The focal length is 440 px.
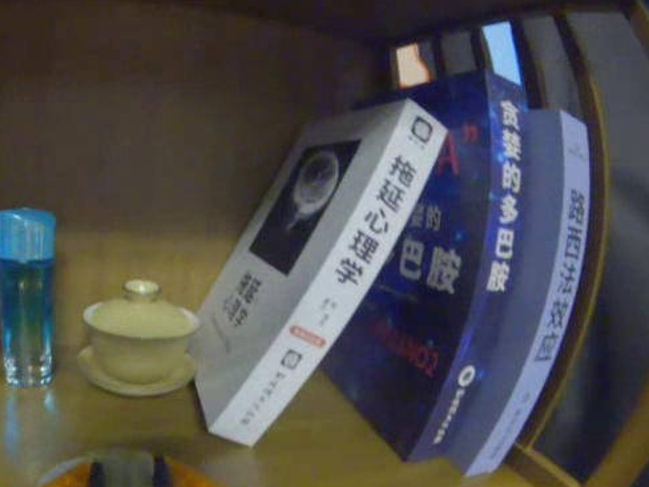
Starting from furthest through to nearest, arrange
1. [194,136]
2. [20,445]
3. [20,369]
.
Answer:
[194,136] > [20,369] > [20,445]

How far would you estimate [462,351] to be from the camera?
238 mm

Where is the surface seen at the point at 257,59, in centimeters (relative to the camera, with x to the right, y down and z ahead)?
(-4.2, -19.0, 36.3)

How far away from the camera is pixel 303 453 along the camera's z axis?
9.15 inches

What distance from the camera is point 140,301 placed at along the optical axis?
25.8cm

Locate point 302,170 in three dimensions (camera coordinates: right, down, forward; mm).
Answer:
(-14, -63, 336)

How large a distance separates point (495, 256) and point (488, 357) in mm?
66

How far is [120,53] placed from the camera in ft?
0.991

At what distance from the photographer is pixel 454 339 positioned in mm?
243

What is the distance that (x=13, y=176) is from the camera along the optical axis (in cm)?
27.1

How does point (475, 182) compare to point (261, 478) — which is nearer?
point (261, 478)

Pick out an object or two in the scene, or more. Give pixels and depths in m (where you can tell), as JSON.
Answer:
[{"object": "wooden back panel", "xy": [107, 124], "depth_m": 0.305}, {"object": "blue clear bottle", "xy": [25, 297]}, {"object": "saucer", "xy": [127, 389], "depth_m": 0.235}]

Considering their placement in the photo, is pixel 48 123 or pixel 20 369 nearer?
pixel 20 369

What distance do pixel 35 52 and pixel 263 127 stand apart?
0.207m

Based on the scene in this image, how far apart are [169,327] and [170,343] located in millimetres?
12

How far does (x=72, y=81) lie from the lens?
28.6 centimetres

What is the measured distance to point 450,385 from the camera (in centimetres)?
24.1

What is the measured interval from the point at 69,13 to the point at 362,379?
1.331 ft
